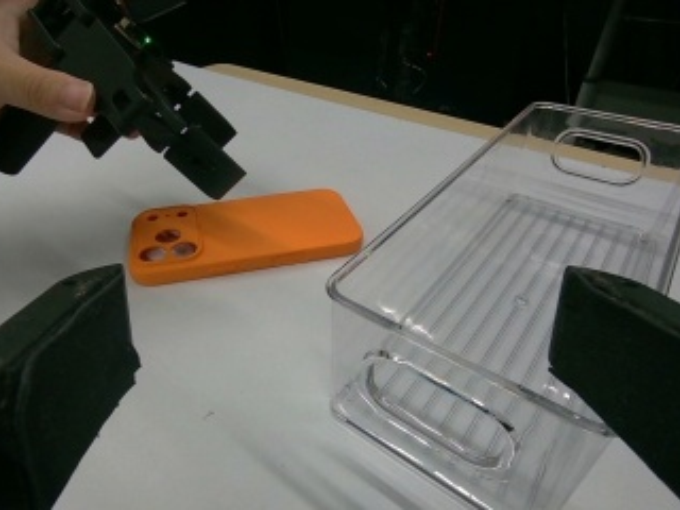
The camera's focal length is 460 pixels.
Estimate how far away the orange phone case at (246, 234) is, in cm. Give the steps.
Real size: about 14.8 cm
Edge pixels: (131, 249), (356, 221)
Size in the image = sqrt((356 - 131)^2 + (249 - 221)^2) = 227 px
Depth = focal length * real size / size in the image = 460 * 14.8 / 227 = 30.0 cm
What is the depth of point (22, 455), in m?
0.056
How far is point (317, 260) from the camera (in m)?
0.299
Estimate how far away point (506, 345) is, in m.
0.236
